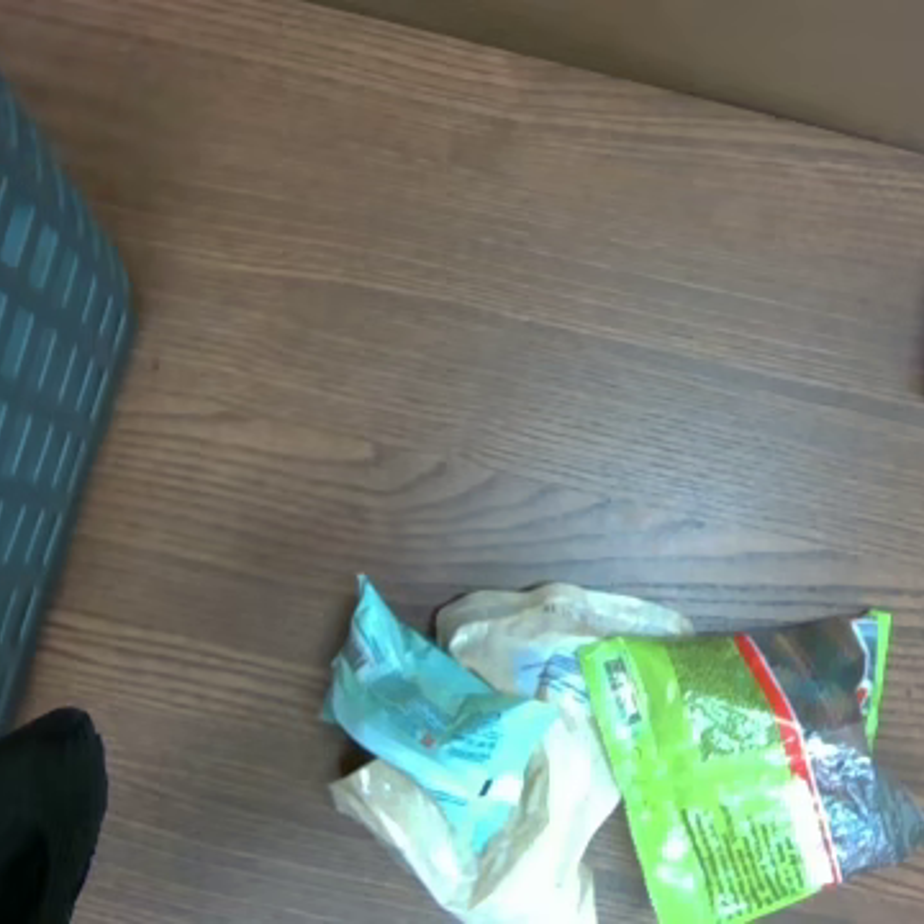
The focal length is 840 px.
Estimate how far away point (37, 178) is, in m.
0.313
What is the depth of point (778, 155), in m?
0.505
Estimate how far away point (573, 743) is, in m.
0.398
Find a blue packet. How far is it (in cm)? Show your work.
Position in the image: (453, 730)
Edge pixels: (337, 655), (520, 782)
Span in pixels = √((520 - 337)² + (782 - 655)²) = 223 px
Physical span ≈ 10.4 cm
Distance from the camera = focal length × physical span / span in pixels = 840 × 10.4 / 223 = 39.2 cm
